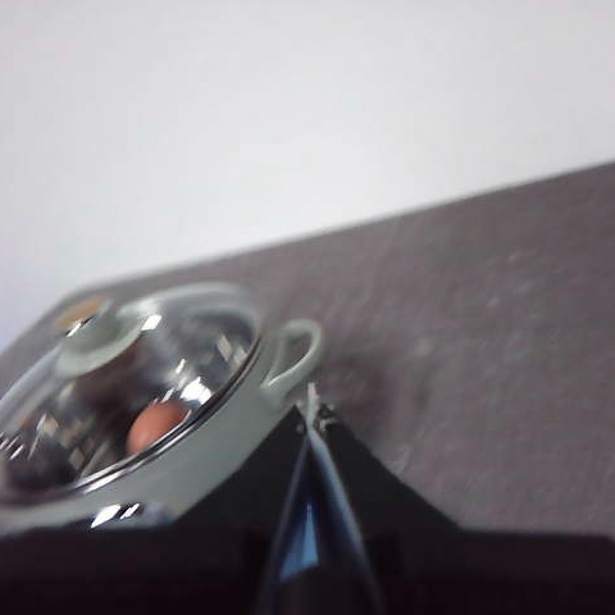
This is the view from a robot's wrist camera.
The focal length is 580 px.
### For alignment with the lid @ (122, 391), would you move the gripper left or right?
left

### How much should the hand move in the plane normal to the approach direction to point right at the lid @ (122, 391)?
left: 16.3 centimetres, down: 17.9 centimetres

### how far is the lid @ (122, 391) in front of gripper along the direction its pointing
32.6 centimetres

